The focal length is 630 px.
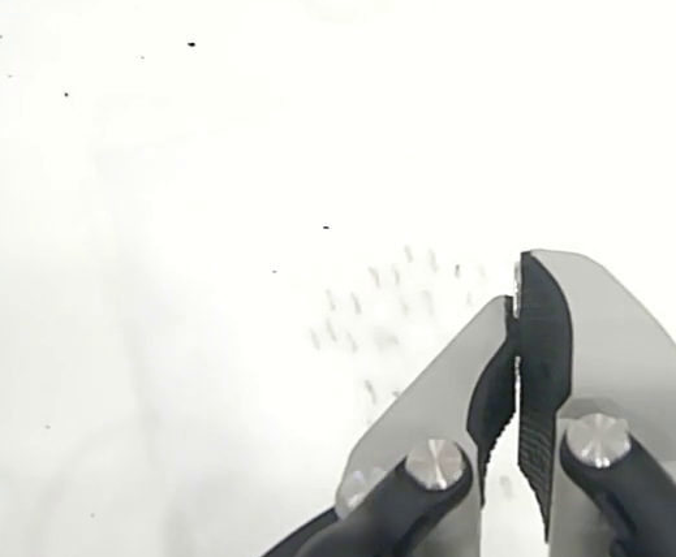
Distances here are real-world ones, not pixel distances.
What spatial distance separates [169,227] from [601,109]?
6.70 inches

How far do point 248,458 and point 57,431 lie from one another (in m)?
0.062

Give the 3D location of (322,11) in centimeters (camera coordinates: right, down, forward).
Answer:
(-0.4, -10.8, 25.7)

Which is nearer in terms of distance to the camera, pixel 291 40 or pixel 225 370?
pixel 225 370

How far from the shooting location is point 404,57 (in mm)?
248

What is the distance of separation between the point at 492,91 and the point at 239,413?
153 mm

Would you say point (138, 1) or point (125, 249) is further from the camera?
point (138, 1)

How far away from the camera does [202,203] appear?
0.236 meters

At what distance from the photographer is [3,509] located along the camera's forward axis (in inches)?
8.42

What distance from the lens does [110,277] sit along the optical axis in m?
0.231

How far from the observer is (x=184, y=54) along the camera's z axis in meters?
0.255

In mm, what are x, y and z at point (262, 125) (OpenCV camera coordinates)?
(-25, -57, 243)

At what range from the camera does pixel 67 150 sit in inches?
9.73

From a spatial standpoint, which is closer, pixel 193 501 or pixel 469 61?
pixel 193 501

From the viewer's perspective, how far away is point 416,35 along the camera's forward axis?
0.250 metres

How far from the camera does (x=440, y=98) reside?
241 mm

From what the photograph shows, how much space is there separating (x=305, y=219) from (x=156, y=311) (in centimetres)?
5.9

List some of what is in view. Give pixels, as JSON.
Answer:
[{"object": "key", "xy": [515, 275]}]
